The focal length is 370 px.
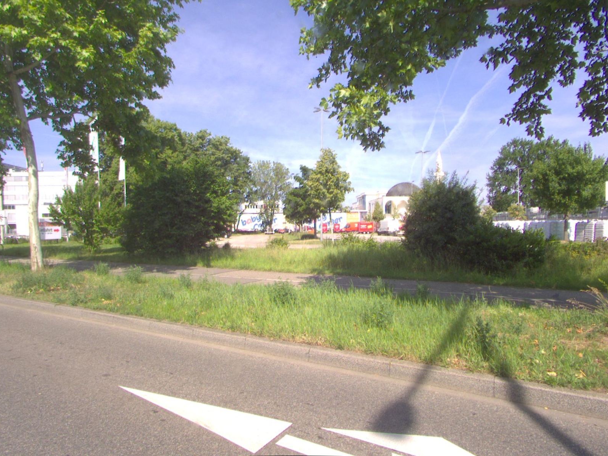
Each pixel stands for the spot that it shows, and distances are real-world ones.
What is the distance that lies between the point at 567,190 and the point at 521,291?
23.1 meters

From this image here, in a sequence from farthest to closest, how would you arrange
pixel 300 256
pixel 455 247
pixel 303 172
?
1. pixel 303 172
2. pixel 300 256
3. pixel 455 247

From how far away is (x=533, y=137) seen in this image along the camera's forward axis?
7.46 meters

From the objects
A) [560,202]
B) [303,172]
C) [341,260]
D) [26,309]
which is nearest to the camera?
[26,309]

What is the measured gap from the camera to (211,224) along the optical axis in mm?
20287

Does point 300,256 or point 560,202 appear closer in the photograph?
point 300,256

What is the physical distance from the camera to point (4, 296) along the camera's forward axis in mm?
8686

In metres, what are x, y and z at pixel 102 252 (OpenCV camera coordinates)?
(-13.99, 1.64, 25.43)

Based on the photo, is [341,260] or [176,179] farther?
[176,179]

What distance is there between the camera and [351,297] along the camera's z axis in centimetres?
647

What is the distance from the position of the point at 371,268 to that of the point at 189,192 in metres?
10.3

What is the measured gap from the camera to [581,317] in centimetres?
557

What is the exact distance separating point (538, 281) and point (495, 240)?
88.4 inches

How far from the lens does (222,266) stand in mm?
15943

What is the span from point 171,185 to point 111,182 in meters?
46.0

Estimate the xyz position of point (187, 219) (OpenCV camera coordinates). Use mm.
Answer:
(-6020, -444, 19024)

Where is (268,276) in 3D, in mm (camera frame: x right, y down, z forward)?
(-1243, 1630, 13013)

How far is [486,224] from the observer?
41.2ft

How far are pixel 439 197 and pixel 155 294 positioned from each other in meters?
9.77

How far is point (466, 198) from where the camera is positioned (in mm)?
13109

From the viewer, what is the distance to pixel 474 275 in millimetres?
11224

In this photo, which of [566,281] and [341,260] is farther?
[341,260]

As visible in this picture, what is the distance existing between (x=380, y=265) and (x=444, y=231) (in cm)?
247
